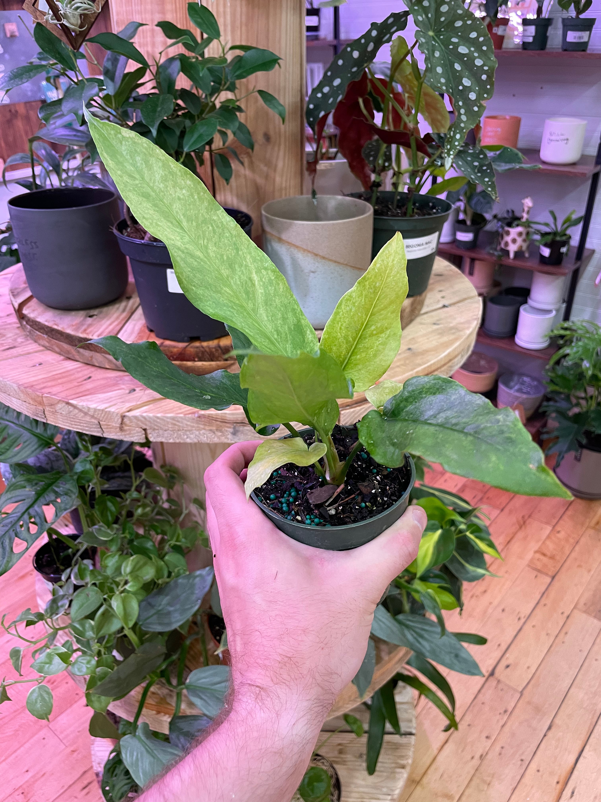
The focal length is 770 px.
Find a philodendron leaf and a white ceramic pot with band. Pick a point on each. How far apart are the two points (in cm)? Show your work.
Philodendron leaf: at (204, 244), depth ≈ 49.7 cm
White ceramic pot with band: at (319, 248), depth ≈ 77.0 cm
Gap across the image ≈ 9.6 cm
Depth gap = 77.0 − 49.7 = 27.3 cm
Total distance = √(gap across the image² + depth gap²) = √(9.6² + 27.3²) = 28.9 cm
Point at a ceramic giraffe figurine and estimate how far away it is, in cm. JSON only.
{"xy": [518, 233], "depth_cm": 180.1}
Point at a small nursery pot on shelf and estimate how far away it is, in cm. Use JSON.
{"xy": [342, 532], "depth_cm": 55.2}
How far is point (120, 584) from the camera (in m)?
0.826
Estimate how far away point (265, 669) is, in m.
0.573
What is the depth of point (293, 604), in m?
0.562
